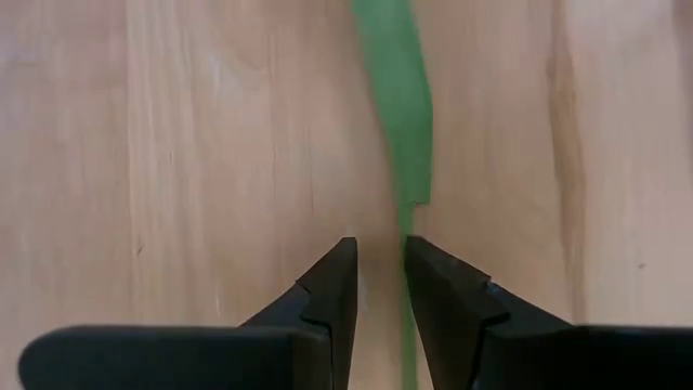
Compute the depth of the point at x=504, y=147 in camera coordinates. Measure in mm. Roughly 109 mm.
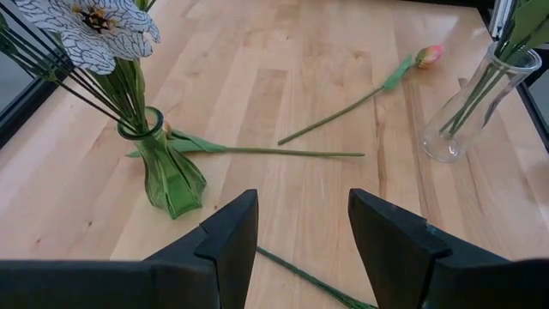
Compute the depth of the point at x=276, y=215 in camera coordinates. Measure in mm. Roughly 315 mm.
